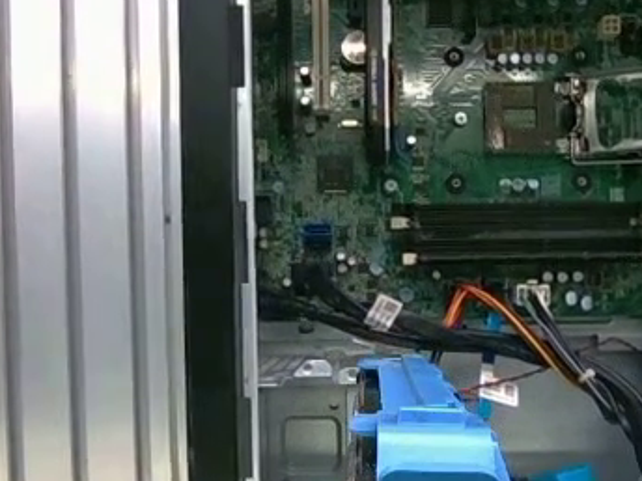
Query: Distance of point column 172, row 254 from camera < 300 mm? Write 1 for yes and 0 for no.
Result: 0
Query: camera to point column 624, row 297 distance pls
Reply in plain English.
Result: 430 mm or so.
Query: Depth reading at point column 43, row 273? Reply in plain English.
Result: About 469 mm from the camera.
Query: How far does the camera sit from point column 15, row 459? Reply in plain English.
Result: I'd estimate 463 mm.
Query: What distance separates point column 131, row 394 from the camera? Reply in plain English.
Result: 461 mm or so.
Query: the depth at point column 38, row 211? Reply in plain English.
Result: 472 mm.
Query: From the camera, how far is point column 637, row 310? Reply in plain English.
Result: 431 mm from the camera.
